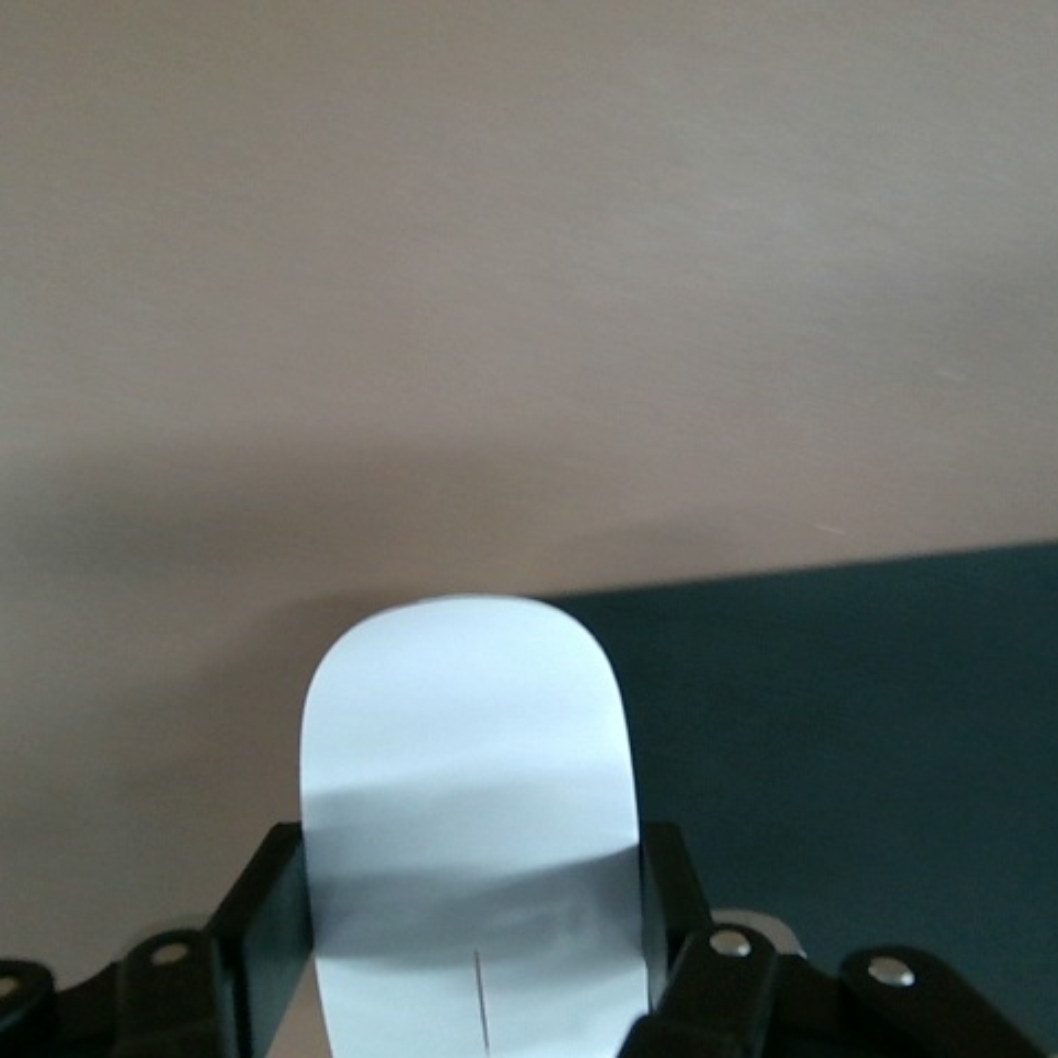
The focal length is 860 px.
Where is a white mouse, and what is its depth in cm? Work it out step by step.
Pixel: (463, 763)
Endpoints: (305, 843), (637, 819)
Apparent size = √((637 − 305)² + (843 − 819)²) = 333 px
Real size ≈ 5.7 cm
Depth = focal length × real size / apparent size = 860 × 5.7 / 333 = 14.7 cm
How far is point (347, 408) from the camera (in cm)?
20.8
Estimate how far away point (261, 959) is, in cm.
12.6
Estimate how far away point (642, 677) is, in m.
0.23
